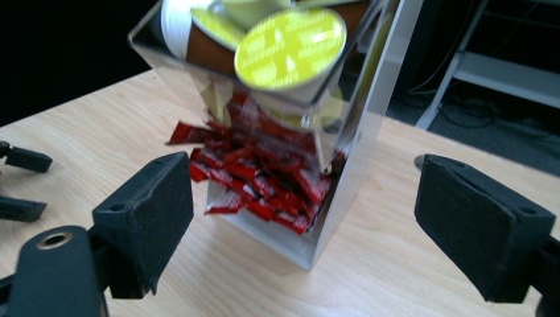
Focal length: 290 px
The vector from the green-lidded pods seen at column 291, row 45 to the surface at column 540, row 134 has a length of 210.1 cm.
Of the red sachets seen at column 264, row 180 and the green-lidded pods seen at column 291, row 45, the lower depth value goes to the green-lidded pods.
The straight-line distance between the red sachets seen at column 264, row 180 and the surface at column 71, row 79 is 131.6 cm.
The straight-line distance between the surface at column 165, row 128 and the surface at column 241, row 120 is 28.9 cm.
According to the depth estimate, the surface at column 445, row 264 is 29.1 cm from the camera.
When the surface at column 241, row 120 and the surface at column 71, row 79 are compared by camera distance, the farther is the surface at column 71, row 79.
